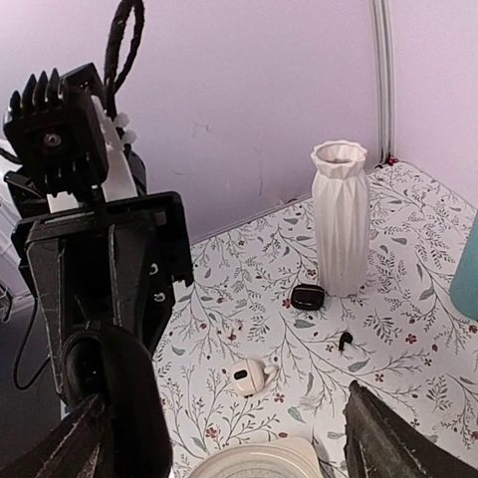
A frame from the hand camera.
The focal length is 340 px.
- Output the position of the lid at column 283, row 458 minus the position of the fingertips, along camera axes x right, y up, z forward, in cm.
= (7.0, -21.3, 25.1)
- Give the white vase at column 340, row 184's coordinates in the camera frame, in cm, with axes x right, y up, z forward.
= (14.2, 6.4, 39.3)
